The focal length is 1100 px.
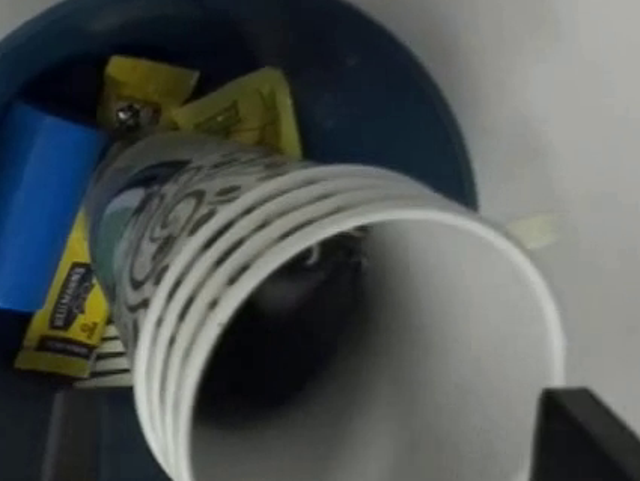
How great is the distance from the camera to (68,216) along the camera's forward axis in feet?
1.00

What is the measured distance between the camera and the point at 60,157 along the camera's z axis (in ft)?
0.97

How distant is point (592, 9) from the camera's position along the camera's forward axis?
0.40 m

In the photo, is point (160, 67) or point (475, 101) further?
point (475, 101)

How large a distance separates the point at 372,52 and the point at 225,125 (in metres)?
0.05

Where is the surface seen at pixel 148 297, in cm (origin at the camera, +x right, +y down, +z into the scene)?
(-3.5, 1.1, 22.0)

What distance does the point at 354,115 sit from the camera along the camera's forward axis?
33.5 centimetres

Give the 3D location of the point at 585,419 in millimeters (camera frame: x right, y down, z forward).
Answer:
(35, 25, 158)

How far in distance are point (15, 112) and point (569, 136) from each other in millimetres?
207

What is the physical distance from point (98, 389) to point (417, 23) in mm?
159

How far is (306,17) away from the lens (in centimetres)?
30.9

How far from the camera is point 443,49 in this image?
384 millimetres

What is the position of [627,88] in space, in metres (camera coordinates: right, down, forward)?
(0.105, -0.052, 0.415)

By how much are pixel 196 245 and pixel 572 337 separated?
26.5 centimetres

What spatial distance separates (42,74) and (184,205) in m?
0.10

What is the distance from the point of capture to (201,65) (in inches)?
13.03

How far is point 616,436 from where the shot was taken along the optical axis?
0.15 meters

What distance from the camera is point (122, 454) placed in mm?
337

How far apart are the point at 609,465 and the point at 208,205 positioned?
103 mm
